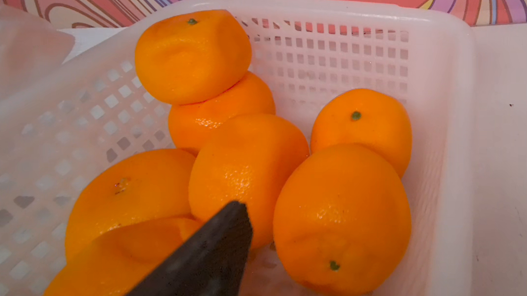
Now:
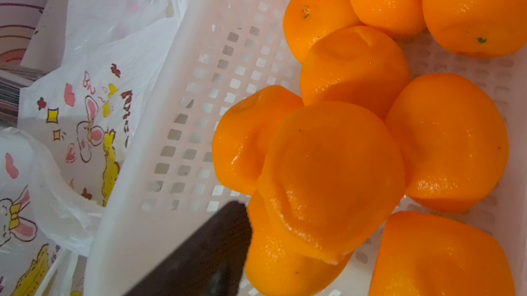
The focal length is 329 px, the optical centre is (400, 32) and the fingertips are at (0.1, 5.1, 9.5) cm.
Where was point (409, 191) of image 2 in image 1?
out of view
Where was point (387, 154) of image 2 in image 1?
out of view
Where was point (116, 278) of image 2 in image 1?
out of view
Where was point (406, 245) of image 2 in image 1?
out of view
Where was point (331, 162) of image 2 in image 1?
out of view
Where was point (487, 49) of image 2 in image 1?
[339, 282]
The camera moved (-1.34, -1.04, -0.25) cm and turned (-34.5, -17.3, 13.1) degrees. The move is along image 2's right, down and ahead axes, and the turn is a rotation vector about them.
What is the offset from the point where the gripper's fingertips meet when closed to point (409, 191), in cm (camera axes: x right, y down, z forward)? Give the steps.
In image 1: out of view, so can't triangulate
Depth ≈ 17.9 cm
Right of the camera ≈ 0.5 cm
Down from the camera ≈ 8.1 cm
Offset = (right, down, depth) - fingertips = (0.5, 8.1, 17.9) - (0.1, 5.1, 9.5) = (0.4, 3.0, 8.4) cm
Between the fingers? no
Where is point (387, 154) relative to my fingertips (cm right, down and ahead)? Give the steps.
In image 1: out of view, so can't triangulate
Depth ≈ 16.5 cm
Right of the camera ≈ -0.7 cm
Down from the camera ≈ 5.7 cm
Offset = (right, down, depth) - fingertips = (-0.7, 5.7, 16.5) - (0.1, 5.1, 9.5) = (-0.8, 0.6, 7.0) cm
Between the fingers? no
